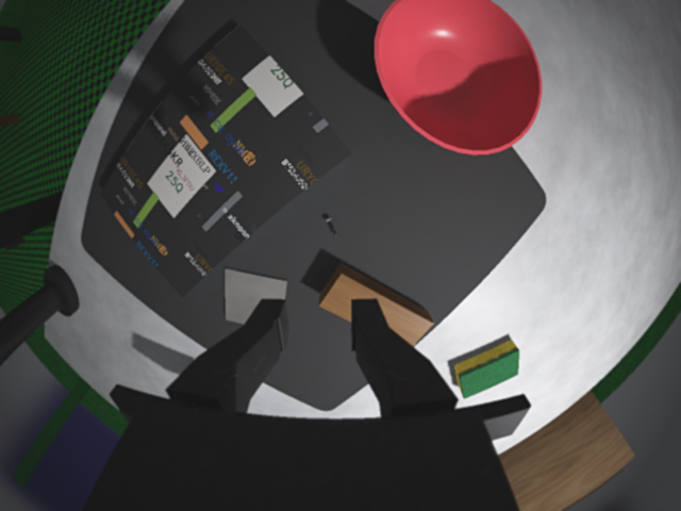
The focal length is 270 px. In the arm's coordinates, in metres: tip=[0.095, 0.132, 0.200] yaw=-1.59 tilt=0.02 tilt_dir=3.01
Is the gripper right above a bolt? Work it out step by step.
Bolt: at (331, 226)
Going straight down, the gripper lands at: (330, 225)
Error right in the picture ≈ 0.001 m
Error up in the picture ≈ -0.001 m
Picture right, in the arm's axes = (cos(yaw), sin(yaw)) = (cos(-1.59), sin(-1.59)) = (-0.019, -1.000)
Picture up, in the arm's axes = (-sin(yaw), cos(yaw)) = (1.000, -0.019)
Move = error right × picture right + error up × picture up = 0.001 × (-0.019, -1.000) + (-0.001) × (1.000, -0.019) = (-0.001, -0.001) m
New position = tip + move = (0.095, 0.132) + (-0.001, -0.001) = (0.094, 0.131) m
Distance to move = √((-0.001)² + (-0.001)²) = 0.001 m
Lined up (within 0.02 m)? 0.001 < 0.02, so yes
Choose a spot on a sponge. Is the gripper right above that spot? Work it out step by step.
Sponge: at (487, 368)
Going straight down, the gripper lands at: (330, 225)
Error right in the picture ≈ 0.201 m
Error up in the picture ≈ -0.184 m
Picture right, in the arm's axes = (cos(yaw), sin(yaw)) = (cos(-1.59), sin(-1.59)) = (-0.019, -1.000)
Picture up, in the arm's axes = (-sin(yaw), cos(yaw)) = (1.000, -0.019)
Move = error right × picture right + error up × picture up = 0.201 × (-0.019, -1.000) + (-0.184) × (1.000, -0.019) = (-0.188, -0.198) m
New position = tip + move = (0.095, 0.132) + (-0.188, -0.198) = (-0.093, -0.066) m
Distance to move = √((-0.188)² + (-0.198)²) = 0.273 m
Lined up (within 0.02 m)? 0.273 ≥ 0.02, so no
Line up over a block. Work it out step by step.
Block: at (392, 302)
Going straight down, the gripper lands at: (330, 225)
Error right in the picture ≈ 0.058 m
Error up in the picture ≈ -0.071 m
Picture right, in the arm's axes = (cos(yaw), sin(yaw)) = (cos(-1.59), sin(-1.59)) = (-0.019, -1.000)
Picture up, in the arm's axes = (-sin(yaw), cos(yaw)) = (1.000, -0.019)
Move = error right × picture right + error up × picture up = 0.058 × (-0.019, -1.000) + (-0.071) × (1.000, -0.019) = (-0.072, -0.057) m
New position = tip + move = (0.095, 0.132) + (-0.072, -0.057) = (0.023, 0.075) m
Distance to move = √((-0.072)² + (-0.057)²) = 0.092 m
Lined up before the move (within 0.02 m)? 0.092 ≥ 0.02, so no
